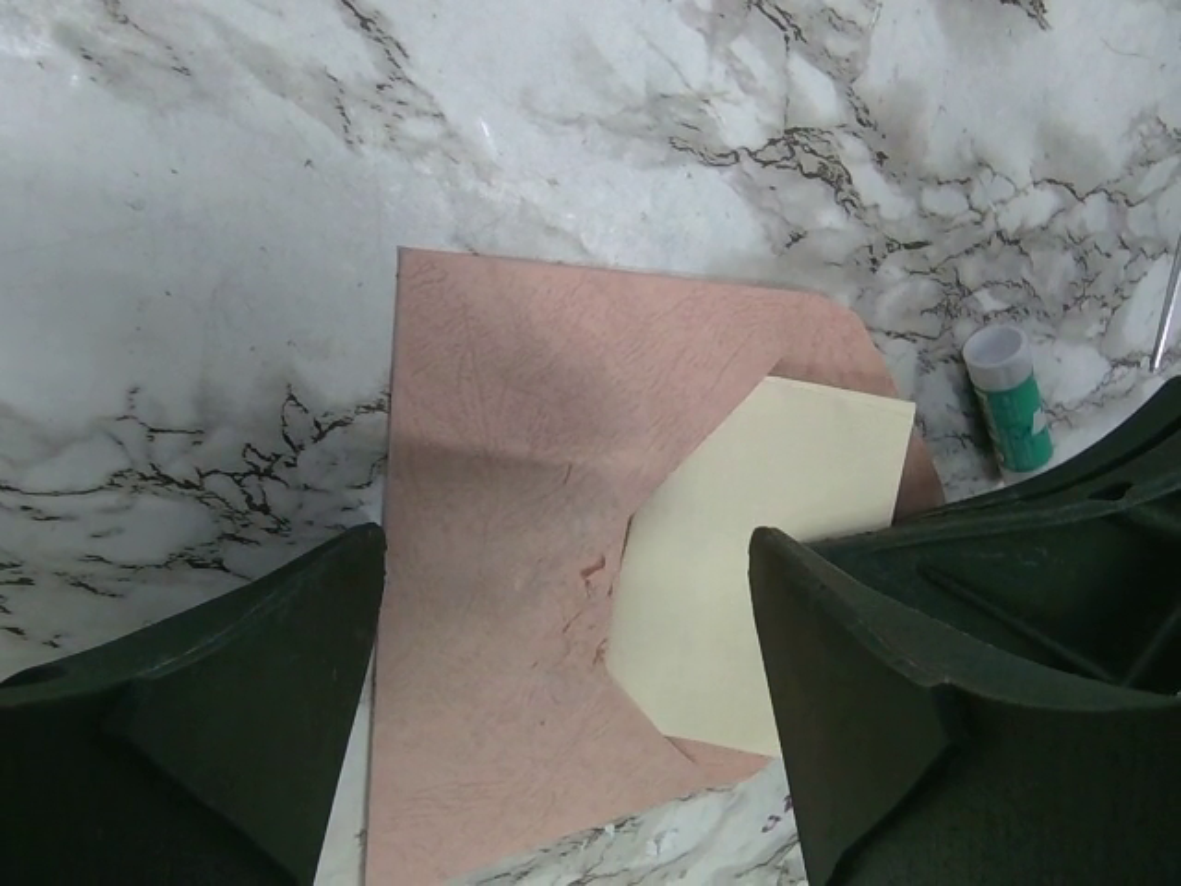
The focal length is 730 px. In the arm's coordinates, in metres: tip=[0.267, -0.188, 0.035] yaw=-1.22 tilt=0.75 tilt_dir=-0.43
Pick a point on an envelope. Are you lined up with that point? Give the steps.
Envelope: pixel (556, 386)
Where the gripper would land, going straight down: (511, 503)
Error right in the image: about 0.013 m
Error up in the image: about 0.026 m
Image right, in the arm's axes = (cos(yaw), sin(yaw)) = (cos(-1.22), sin(-1.22)) = (0.344, -0.939)
Image up, in the arm's axes = (-sin(yaw), cos(yaw)) = (0.939, 0.344)
Move = error right * image right + error up * image up = 0.013 * (0.344, -0.939) + 0.026 * (0.939, 0.344) = (0.029, -0.003) m
New position = tip + move = (0.267, -0.188) + (0.029, -0.003) = (0.296, -0.191) m
Length of the move = sqrt(0.029^2 + (-0.003)^2) = 0.029 m
Lined up (within 0.02 m)? 0.029 >= 0.02, so no
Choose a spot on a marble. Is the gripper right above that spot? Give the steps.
Marble: pixel (953, 167)
Where the gripper would land, going straight down: (511, 503)
Error right in the image: about 0.149 m
Error up in the image: about 0.073 m
Image right, in the arm's axes = (cos(yaw), sin(yaw)) = (cos(-1.22), sin(-1.22)) = (0.344, -0.939)
Image up, in the arm's axes = (-sin(yaw), cos(yaw)) = (0.939, 0.344)
Move = error right * image right + error up * image up = 0.149 * (0.344, -0.939) + 0.073 * (0.939, 0.344) = (0.120, -0.115) m
New position = tip + move = (0.267, -0.188) + (0.120, -0.115) = (0.387, -0.303) m
Length of the move = sqrt(0.120^2 + (-0.115)^2) = 0.166 m
Lined up (within 0.02 m)? 0.166 >= 0.02, so no
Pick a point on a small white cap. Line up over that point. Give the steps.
Small white cap: pixel (999, 355)
Where the gripper would land, going straight down: (511, 503)
Error right in the image: about 0.175 m
Error up in the image: about 0.015 m
Image right, in the arm's axes = (cos(yaw), sin(yaw)) = (cos(-1.22), sin(-1.22)) = (0.344, -0.939)
Image up, in the arm's axes = (-sin(yaw), cos(yaw)) = (0.939, 0.344)
Move = error right * image right + error up * image up = 0.175 * (0.344, -0.939) + 0.015 * (0.939, 0.344) = (0.074, -0.159) m
New position = tip + move = (0.267, -0.188) + (0.074, -0.159) = (0.341, -0.347) m
Length of the move = sqrt(0.074^2 + (-0.159)^2) = 0.175 m
Already lined up (within 0.02 m)? 0.175 >= 0.02, so no
